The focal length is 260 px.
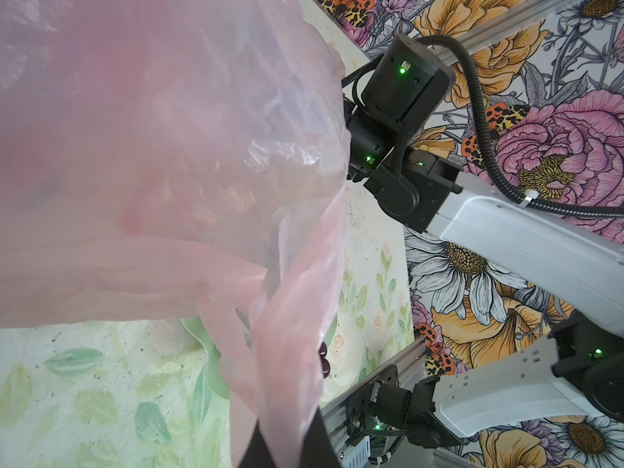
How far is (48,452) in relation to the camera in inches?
7.26

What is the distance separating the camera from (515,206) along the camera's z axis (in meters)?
0.26

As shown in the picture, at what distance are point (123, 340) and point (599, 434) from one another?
895 millimetres

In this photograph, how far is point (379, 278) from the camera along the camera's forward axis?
2.041 ft

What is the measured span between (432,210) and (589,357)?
0.637 ft

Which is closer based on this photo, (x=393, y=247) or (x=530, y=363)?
(x=530, y=363)

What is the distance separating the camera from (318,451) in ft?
0.21

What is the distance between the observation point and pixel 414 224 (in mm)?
288

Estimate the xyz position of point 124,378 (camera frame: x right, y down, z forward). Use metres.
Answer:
(-0.167, 0.121, 0.224)

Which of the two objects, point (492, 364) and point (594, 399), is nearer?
point (594, 399)

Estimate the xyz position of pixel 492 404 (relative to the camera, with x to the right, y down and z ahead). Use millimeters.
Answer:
(222, 197, 353)

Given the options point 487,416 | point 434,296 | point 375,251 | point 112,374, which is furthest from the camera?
point 434,296

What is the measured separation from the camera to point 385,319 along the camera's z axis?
625 mm

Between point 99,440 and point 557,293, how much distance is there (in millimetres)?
422

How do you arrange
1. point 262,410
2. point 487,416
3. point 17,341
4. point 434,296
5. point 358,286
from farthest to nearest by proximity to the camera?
point 434,296, point 358,286, point 487,416, point 17,341, point 262,410

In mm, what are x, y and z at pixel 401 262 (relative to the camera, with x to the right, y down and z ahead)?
(233, 70, 723)

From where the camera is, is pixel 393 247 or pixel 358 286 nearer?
pixel 358 286

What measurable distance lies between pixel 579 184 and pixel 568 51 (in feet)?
0.92

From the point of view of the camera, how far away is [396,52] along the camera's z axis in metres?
0.23

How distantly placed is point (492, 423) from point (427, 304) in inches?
17.60

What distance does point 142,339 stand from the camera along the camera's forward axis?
23.8 cm

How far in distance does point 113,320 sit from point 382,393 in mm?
469

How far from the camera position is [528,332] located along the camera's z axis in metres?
0.66
